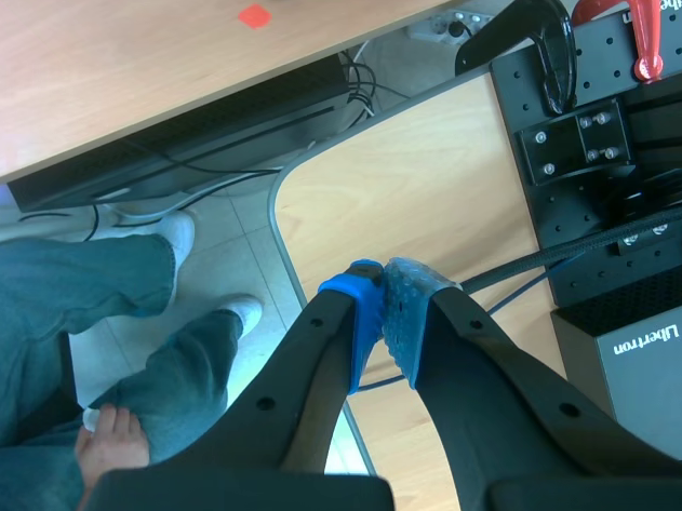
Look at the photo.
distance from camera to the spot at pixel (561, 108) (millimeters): 380
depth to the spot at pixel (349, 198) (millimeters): 405
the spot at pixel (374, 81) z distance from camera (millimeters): 1042
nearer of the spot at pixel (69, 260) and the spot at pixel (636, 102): spot at pixel (636, 102)
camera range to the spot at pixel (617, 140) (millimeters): 344
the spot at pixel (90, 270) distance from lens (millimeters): 811
